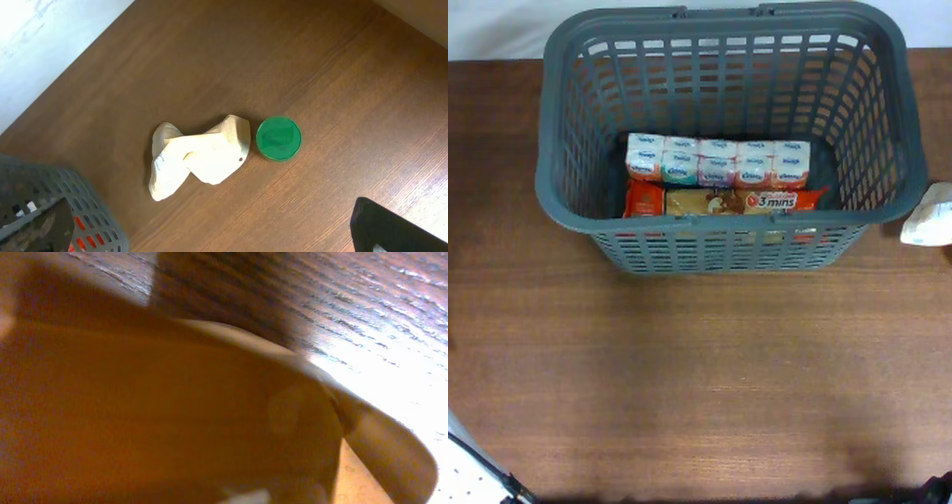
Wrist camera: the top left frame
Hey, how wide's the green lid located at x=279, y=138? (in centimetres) 6.6
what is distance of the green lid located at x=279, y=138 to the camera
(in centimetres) 39.9
